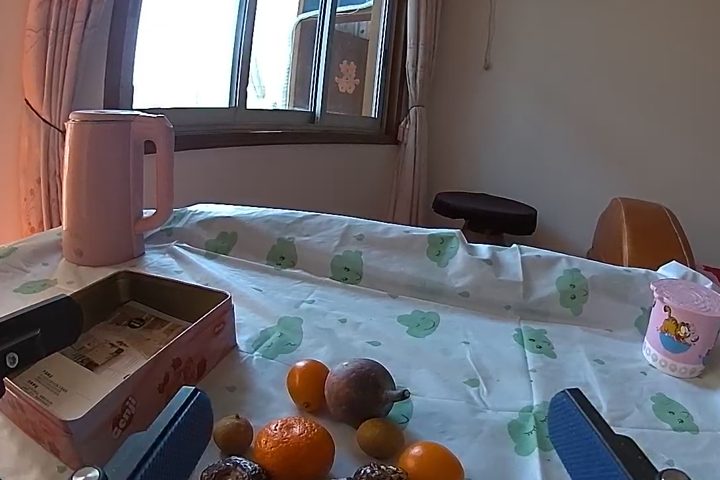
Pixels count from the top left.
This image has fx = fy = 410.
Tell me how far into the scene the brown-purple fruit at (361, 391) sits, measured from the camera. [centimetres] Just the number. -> 25.0
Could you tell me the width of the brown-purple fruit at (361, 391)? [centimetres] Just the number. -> 4.8
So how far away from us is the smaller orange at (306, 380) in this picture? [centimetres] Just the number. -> 27.4
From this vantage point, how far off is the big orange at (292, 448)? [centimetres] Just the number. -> 20.1
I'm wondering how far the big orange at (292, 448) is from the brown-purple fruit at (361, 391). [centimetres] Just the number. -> 6.4
